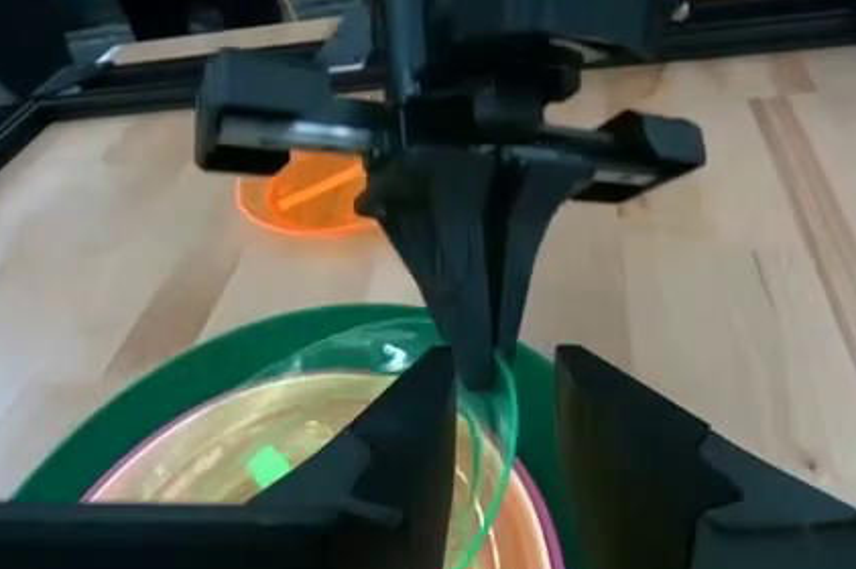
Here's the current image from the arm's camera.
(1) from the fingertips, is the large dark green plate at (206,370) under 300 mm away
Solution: yep
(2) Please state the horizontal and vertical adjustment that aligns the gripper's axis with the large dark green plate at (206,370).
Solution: left 117 mm; down 94 mm
